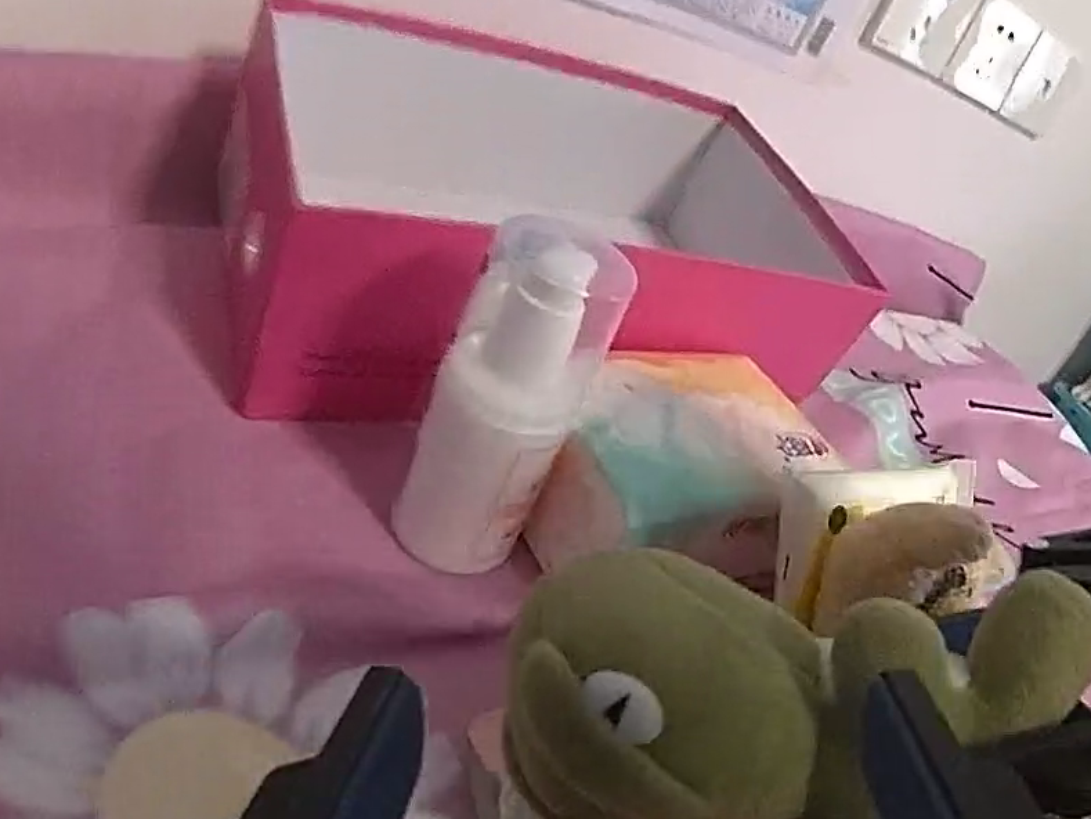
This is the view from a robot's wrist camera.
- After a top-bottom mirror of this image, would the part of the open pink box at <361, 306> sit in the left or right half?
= left
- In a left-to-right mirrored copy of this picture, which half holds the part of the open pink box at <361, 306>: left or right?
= right
